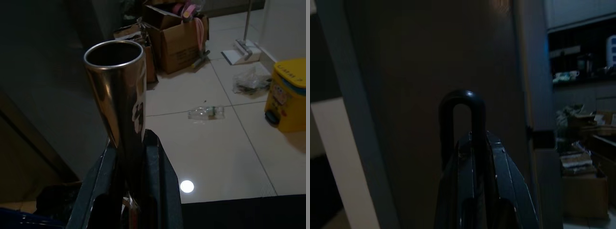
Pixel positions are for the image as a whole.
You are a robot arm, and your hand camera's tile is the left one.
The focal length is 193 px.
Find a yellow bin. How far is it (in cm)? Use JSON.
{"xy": [289, 93], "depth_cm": 80.2}
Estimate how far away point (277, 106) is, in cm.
90.3
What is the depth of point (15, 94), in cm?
47.0
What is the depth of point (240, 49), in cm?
141.9
